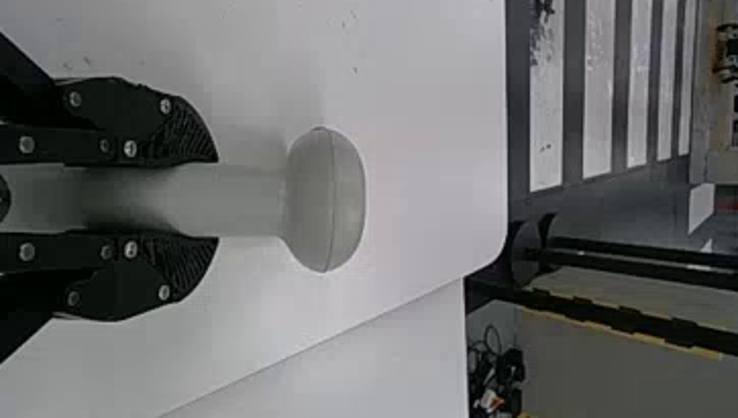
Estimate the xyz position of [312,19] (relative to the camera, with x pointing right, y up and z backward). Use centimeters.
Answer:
(-3.5, 11.9, -27.2)

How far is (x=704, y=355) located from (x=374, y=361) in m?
1.836

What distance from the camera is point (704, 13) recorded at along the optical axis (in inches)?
195.55

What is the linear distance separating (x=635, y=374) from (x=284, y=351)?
79.86 inches

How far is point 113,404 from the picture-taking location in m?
0.208

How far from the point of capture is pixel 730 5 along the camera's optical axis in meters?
5.987

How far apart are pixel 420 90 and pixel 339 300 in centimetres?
17.7

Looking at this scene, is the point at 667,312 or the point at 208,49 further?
the point at 667,312

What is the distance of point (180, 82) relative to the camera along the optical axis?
0.217m

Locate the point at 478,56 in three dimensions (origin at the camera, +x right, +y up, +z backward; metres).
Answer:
(0.101, 0.143, -0.411)

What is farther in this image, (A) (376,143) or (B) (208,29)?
(A) (376,143)

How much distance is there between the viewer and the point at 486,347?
2.000 m

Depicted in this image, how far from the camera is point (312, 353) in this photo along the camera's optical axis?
0.337 meters

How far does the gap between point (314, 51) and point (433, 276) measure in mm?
212

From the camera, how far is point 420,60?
0.352m

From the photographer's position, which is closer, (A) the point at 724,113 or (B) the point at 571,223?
(B) the point at 571,223

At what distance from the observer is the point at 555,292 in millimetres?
2096
